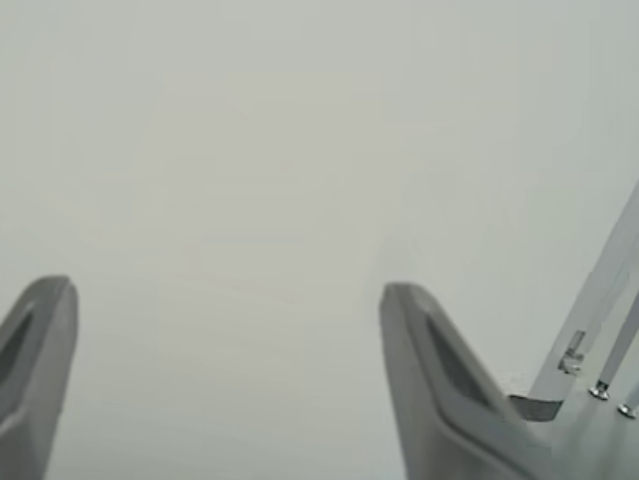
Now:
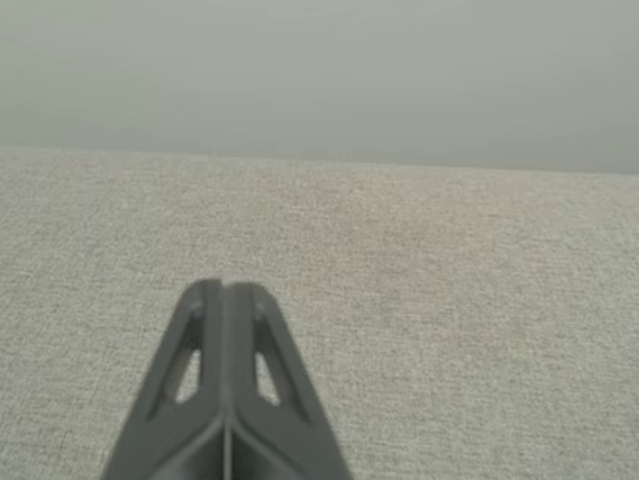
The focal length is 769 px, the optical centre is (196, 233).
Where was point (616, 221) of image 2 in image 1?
out of view
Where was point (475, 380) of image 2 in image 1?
out of view
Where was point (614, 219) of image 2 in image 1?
out of view
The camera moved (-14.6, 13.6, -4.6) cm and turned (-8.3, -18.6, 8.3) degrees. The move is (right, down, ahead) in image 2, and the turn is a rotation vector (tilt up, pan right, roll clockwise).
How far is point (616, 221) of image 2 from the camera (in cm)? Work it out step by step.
In image 1: out of view, so can't triangulate
Estimated depth ≈ 39.5 cm
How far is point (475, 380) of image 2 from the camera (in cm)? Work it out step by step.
In image 1: out of view, so can't triangulate
Estimated depth ≈ 29.0 cm
